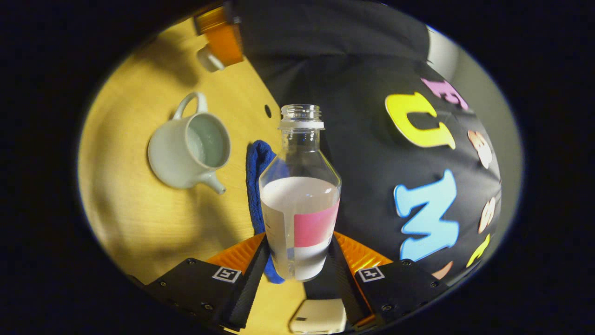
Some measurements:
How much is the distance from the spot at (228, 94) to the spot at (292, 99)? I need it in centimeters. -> 36.8 centimeters
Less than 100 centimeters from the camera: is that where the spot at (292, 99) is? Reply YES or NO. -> YES
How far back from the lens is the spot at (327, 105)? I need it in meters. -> 0.538 meters
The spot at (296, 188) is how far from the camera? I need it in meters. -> 0.082 meters
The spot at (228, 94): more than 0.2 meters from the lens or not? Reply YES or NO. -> YES
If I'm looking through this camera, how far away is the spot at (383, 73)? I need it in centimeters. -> 48.9 centimeters
